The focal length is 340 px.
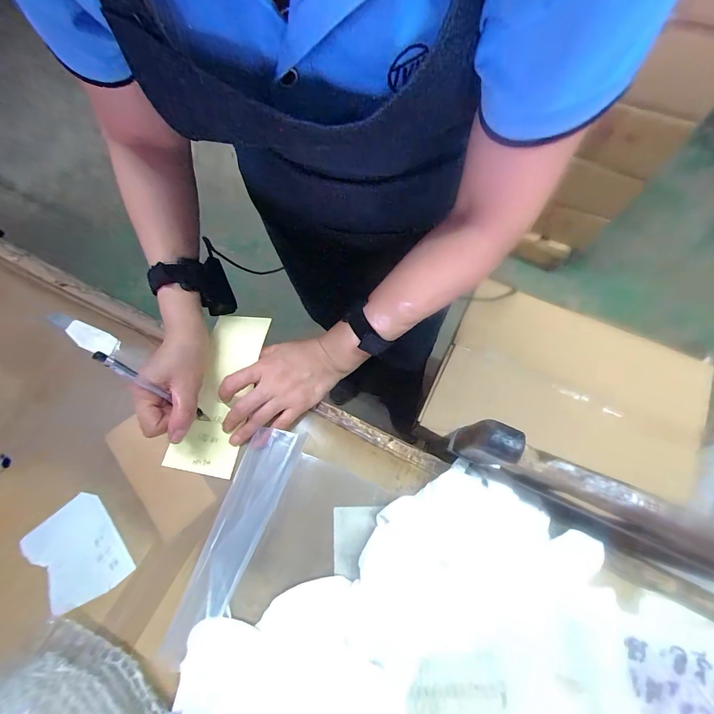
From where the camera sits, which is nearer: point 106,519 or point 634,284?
point 106,519

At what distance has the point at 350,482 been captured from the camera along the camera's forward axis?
0.36 metres

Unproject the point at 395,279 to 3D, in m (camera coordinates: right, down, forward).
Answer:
(0.041, -0.082, 0.356)

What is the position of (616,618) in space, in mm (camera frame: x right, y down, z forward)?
(239, 241, 311)

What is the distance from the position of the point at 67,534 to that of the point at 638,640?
0.57m

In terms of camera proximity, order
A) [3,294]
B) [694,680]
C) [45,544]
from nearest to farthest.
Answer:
[694,680]
[45,544]
[3,294]

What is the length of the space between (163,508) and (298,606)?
0.585 feet

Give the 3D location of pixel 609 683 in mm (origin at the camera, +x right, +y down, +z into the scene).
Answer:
(221, 286, 296)

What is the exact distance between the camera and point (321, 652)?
31.4cm

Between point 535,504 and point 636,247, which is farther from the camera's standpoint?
point 636,247

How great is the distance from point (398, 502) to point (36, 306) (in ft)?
2.13

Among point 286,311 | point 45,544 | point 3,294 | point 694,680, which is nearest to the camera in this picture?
point 694,680

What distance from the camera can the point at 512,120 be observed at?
214 mm

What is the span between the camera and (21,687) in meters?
0.25

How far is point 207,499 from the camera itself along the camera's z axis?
0.40 meters

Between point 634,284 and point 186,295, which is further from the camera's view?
point 634,284

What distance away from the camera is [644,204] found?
1.70 m

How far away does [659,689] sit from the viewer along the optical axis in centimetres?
29.3

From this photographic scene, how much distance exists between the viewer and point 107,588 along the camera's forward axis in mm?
342

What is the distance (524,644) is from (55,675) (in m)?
0.39

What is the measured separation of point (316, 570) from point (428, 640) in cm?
12.0

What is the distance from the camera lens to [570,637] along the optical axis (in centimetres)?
30.8

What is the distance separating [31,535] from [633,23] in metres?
0.63
